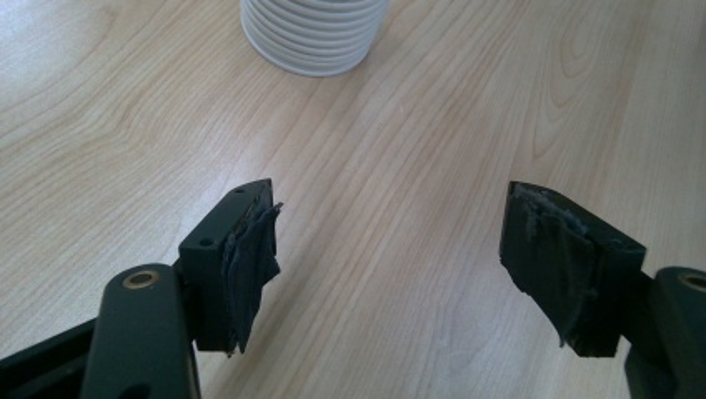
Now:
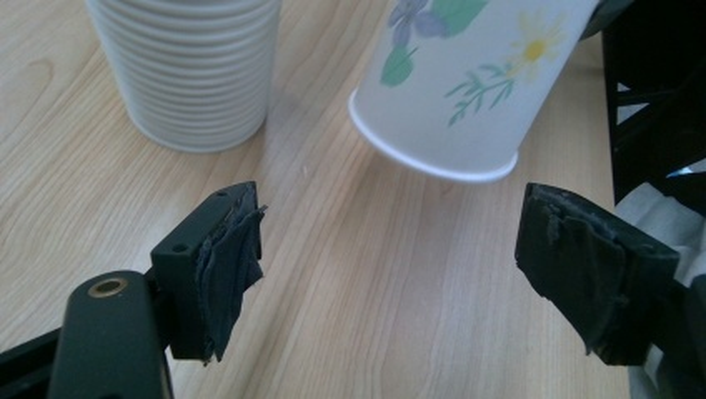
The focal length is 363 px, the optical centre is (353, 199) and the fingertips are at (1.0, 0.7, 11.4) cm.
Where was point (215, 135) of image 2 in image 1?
[323, 58]
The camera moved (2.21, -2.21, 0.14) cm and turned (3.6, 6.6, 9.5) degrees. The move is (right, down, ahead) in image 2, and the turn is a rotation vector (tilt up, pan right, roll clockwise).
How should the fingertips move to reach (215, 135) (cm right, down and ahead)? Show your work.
Match in image 1: (323, 58)
Lens distortion: small
Without the rotation = (323, 58) rotated by (-3.6, -6.6, -9.5) degrees = (260, 91)
Disparity in x = 260 - 215 = 45 px
Pixels from centre = 260 - 353 = -93 px
Depth = (focal length × move right - pixels from centre × move ahead) / disparity = (363 × 2.21 - (-93) × 0.14) / 45 = (802.23 - (-13.02)) / 45 = 815.25 / 45 = 18.1 cm
Right of the camera = (x - centre x) × depth / focal length = (215 - 353) × 18.1 / 363 = -6.9 cm
Down from the camera = (y - centre y) × depth / focal length = (135 - 199) × 18.1 / 363 = -3.2 cm
From the fingertips = (right, down, depth) - fingertips = (-6.9, -3.2, 18.1) - (1.0, 0.7, 11.4) = (-7.9, -3.9, 6.7) cm
Between the fingers? no
